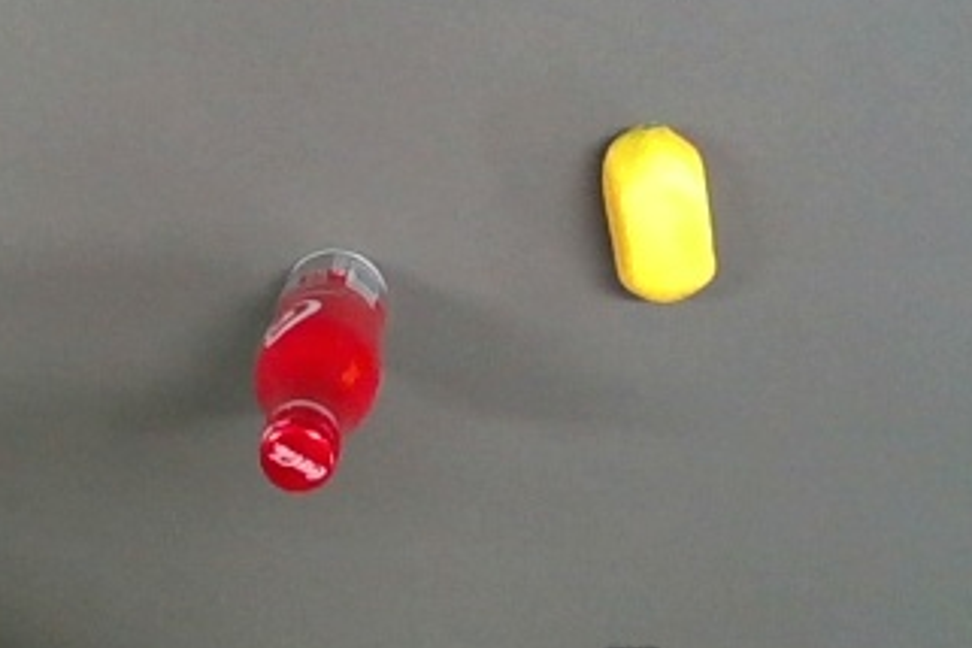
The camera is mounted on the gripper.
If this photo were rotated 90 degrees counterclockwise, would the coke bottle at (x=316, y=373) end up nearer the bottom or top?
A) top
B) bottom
B)
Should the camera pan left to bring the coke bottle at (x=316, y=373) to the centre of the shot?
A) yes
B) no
A)
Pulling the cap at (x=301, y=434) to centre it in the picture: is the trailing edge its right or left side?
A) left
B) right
A)
